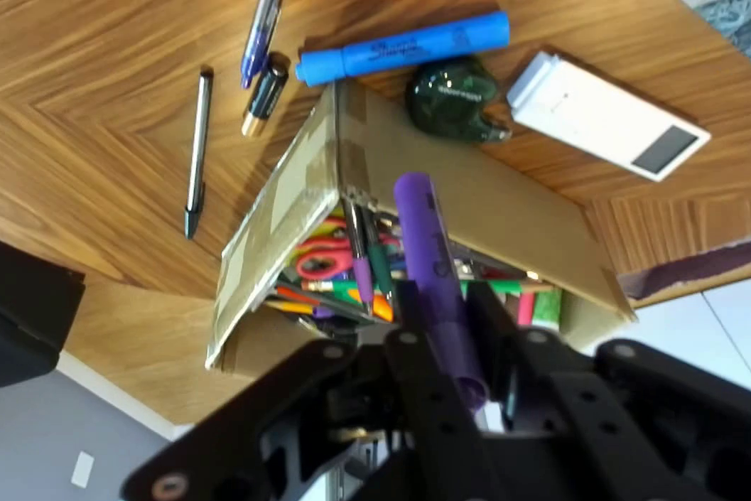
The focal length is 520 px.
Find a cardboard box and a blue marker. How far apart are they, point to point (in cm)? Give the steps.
Cardboard box: pixel (360, 144), depth ~ 27.9 cm
Blue marker: pixel (467, 36), depth ~ 28.4 cm
Gap across the image ~ 8.4 cm
Depth gap = 28.4 - 27.9 = 0.5 cm
Distance = sqrt(gap across the image**2 + depth gap**2) = sqrt(8.4**2 + 0.5**2) = 8.4 cm
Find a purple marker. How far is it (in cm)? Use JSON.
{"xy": [429, 261], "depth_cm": 17.6}
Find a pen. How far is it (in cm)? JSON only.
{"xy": [205, 82], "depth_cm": 31.1}
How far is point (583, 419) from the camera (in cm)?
9.0
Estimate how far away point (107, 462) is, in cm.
249.8
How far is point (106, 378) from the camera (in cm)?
263.1
